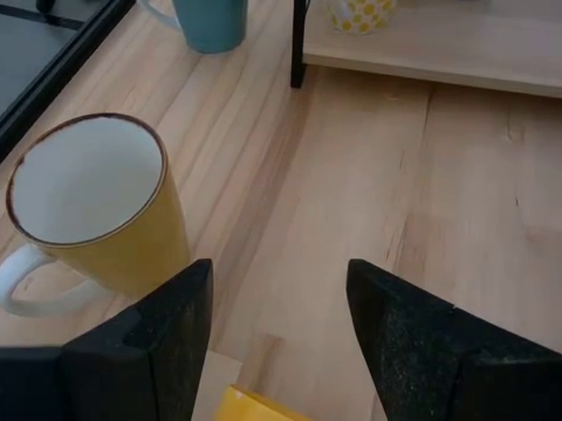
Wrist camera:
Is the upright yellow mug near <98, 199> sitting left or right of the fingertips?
Left!
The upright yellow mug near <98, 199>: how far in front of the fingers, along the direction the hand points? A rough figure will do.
I'd say 10 centimeters.
